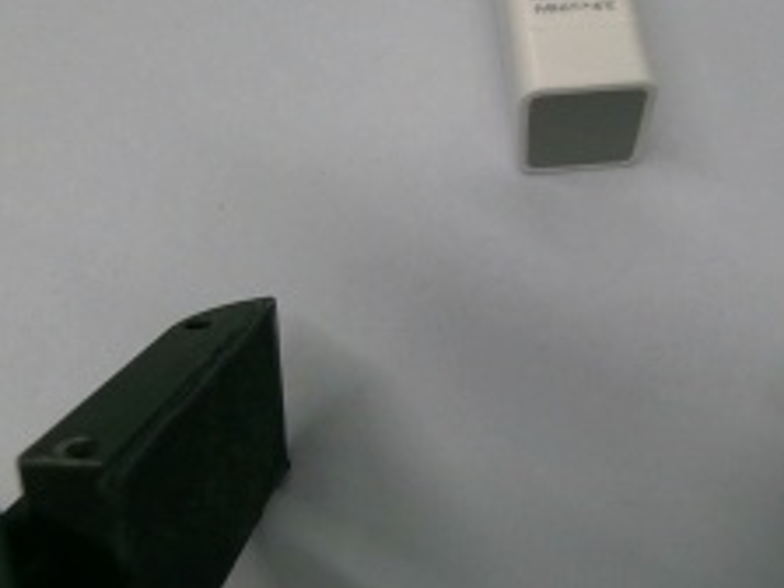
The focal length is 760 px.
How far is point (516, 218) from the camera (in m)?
0.118
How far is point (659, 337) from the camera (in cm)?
10.9
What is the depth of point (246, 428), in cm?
7.7
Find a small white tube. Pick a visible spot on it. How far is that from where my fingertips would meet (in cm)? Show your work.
Where the fingertips would meet: pixel (566, 327), depth: about 11.2 cm
Small white tube: pixel (582, 75), depth: about 10.5 cm
Forward = object depth - fingertip depth = 10.5 - 11.2 = -0.7 cm
Right of the fingertips: about 0.2 cm
Down from the fingertips: about -3.5 cm
Total distance = sqrt(forward^2 + right^2 + down^2) = sqrt((-0.7)^2 + 0.2^2 + (-3.5)^2) = 3.6 cm
